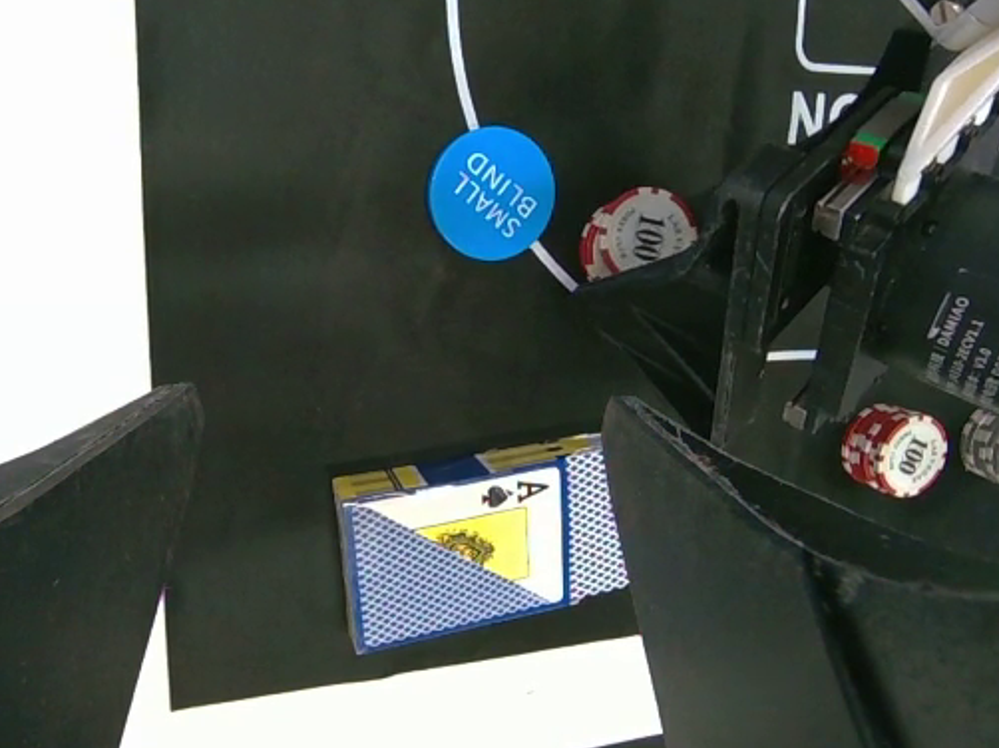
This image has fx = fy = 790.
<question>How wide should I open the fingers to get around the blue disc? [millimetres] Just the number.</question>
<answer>50</answer>
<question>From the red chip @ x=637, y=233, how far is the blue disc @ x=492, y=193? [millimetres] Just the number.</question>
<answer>61</answer>
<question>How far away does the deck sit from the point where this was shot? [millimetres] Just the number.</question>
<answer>304</answer>
